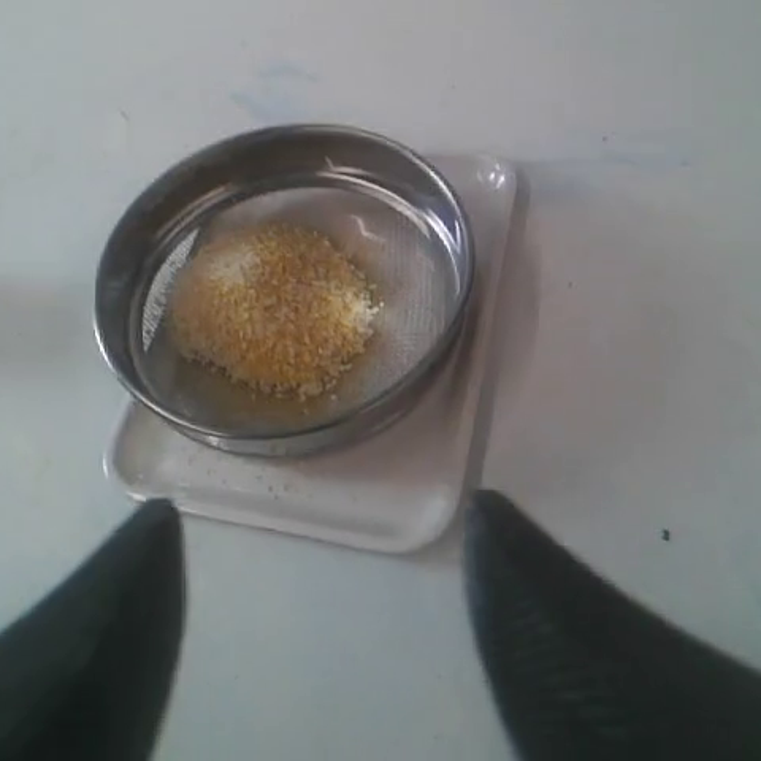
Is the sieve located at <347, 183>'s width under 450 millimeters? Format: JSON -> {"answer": true}
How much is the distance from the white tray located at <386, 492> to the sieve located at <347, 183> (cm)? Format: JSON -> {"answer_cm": 19.3}
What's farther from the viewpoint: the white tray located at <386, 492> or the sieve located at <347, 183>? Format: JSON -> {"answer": "sieve"}
